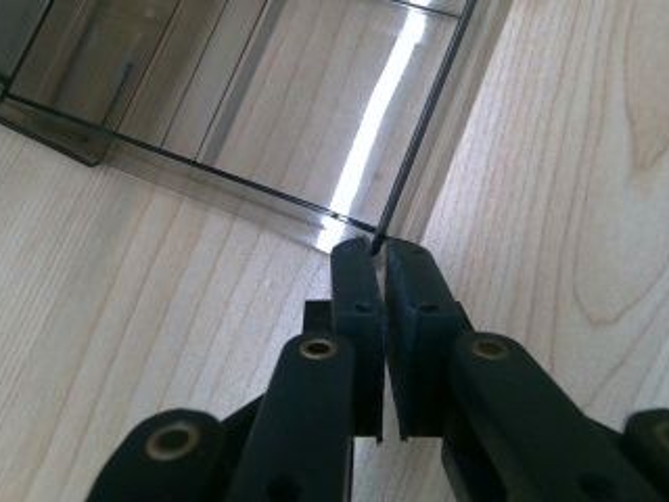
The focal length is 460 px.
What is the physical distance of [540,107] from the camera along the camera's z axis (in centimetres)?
12.4

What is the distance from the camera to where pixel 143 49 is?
0.492 feet

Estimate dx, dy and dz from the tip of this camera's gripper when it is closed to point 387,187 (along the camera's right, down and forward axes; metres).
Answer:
(0.006, -0.026, 0.015)

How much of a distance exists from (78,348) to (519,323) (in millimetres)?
130

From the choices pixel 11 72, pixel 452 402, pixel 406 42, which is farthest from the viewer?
pixel 406 42

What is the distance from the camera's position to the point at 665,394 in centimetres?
10.9

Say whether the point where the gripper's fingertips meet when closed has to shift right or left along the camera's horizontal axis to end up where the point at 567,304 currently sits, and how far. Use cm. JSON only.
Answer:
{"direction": "right", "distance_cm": 5.1}

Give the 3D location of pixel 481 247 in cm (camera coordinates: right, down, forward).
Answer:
(3.9, -0.1, 12.2)

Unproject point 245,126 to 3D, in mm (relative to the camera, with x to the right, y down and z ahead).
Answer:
(-28, -39, 140)

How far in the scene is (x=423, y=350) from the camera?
0.076 metres

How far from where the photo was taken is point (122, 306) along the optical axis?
13.9 centimetres

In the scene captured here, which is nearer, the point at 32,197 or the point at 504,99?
the point at 504,99

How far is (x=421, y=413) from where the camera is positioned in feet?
0.259

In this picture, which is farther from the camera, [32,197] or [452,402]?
[32,197]

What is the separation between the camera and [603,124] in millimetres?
121

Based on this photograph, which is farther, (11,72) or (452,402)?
(11,72)

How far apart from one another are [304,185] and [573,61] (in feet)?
0.269

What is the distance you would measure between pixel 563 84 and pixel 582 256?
0.155ft

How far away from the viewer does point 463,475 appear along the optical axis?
6.9 cm

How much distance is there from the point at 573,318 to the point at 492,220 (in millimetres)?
32

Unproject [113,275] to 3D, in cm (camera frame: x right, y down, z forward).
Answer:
(-6.9, 0.8, 14.1)

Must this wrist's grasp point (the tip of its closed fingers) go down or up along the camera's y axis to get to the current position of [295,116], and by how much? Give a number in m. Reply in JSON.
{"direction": "up", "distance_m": 0.048}

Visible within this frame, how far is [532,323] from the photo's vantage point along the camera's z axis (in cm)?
11.7

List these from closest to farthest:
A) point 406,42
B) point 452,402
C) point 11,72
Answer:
point 452,402, point 11,72, point 406,42

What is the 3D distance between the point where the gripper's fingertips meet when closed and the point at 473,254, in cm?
3.1

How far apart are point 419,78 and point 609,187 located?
0.195ft

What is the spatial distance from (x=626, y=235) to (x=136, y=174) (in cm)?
14.3
